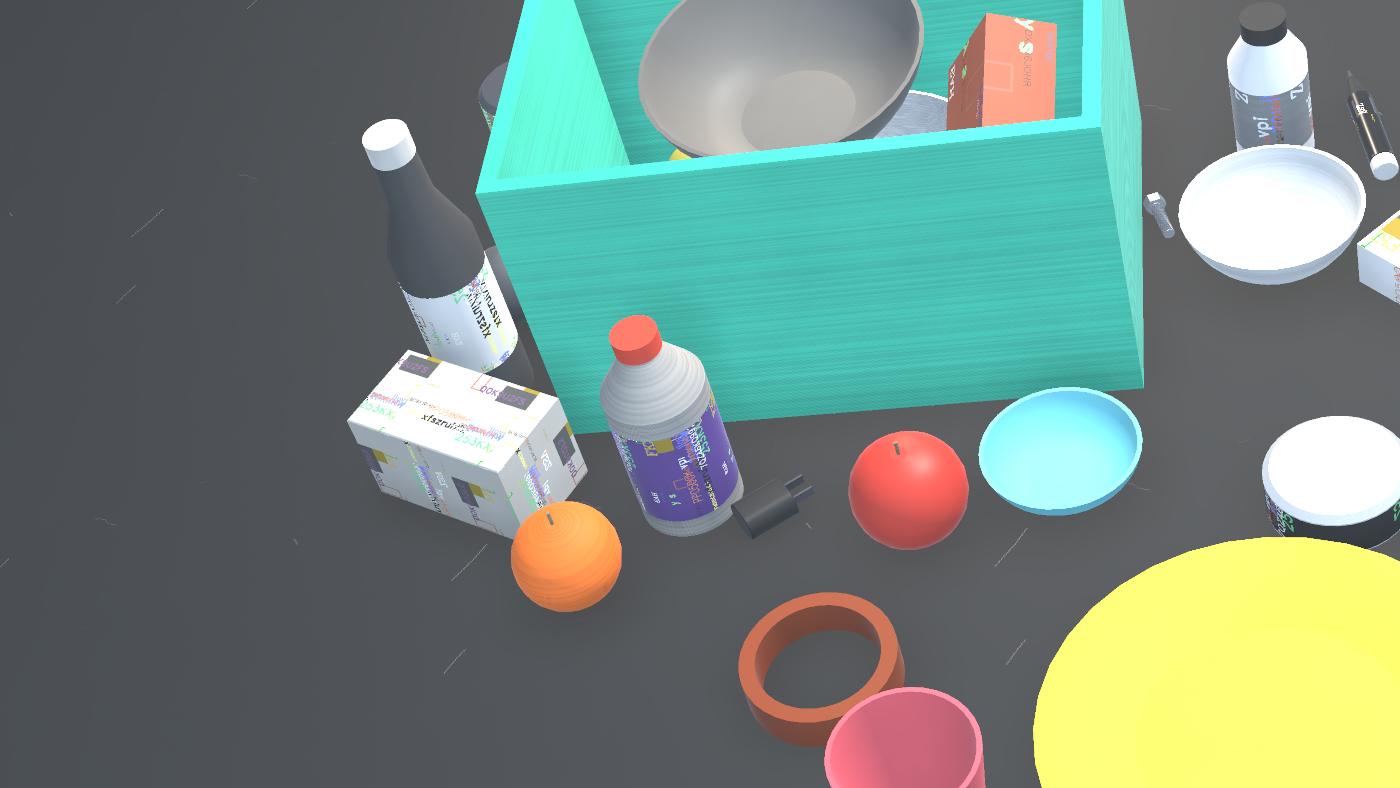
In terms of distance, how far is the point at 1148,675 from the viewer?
1427 mm

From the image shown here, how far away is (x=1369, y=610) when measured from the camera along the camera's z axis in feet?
4.643

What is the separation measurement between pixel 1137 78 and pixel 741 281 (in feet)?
1.323

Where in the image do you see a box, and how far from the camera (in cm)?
[467,443], 159.4 cm

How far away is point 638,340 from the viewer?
1504 millimetres

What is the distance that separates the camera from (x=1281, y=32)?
64.06 inches

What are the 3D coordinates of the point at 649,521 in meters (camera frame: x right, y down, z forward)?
(-0.032, 0.082, 1.604)

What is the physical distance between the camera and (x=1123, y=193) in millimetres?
1555

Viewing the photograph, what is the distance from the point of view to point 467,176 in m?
1.900

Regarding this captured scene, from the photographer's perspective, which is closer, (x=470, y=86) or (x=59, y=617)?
(x=59, y=617)

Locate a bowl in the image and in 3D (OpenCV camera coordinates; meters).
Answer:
(1061,450), at (0.226, 0.035, 1.562)

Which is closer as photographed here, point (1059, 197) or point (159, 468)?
point (1059, 197)

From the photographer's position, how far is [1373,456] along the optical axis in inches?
57.46

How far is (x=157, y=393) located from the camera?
181.2 cm

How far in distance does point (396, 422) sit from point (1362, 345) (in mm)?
616

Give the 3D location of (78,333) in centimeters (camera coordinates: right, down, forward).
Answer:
(-46.7, -4.5, 188.2)

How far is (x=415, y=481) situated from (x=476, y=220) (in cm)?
28.6

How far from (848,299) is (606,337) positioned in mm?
162

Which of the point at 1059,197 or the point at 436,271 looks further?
the point at 436,271
